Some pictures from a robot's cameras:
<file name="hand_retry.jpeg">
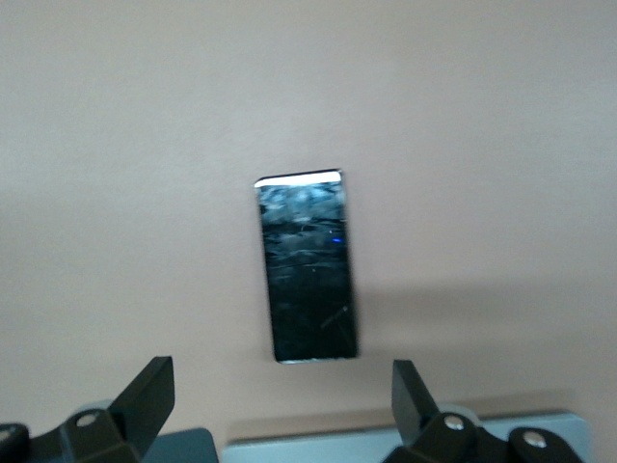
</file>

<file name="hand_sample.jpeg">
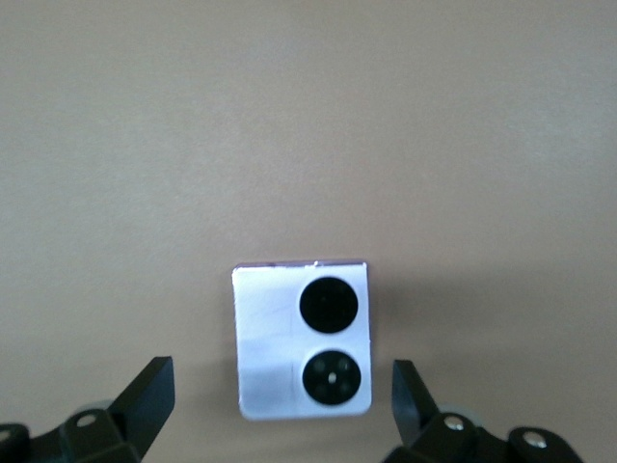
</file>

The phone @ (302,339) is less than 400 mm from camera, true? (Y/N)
Y.

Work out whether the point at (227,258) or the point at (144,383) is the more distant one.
The point at (227,258).

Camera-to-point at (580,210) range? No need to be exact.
226 mm.

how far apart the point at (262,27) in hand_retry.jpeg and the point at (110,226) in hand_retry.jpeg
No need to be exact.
218 mm.

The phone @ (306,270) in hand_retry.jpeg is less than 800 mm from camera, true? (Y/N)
Y.

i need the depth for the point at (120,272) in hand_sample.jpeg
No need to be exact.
222 mm.

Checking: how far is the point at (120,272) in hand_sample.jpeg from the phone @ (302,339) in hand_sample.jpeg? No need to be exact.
115 mm.

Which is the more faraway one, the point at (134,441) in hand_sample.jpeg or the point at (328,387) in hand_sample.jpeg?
The point at (328,387) in hand_sample.jpeg.

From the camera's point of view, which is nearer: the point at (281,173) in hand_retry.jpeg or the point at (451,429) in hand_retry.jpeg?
The point at (451,429) in hand_retry.jpeg.

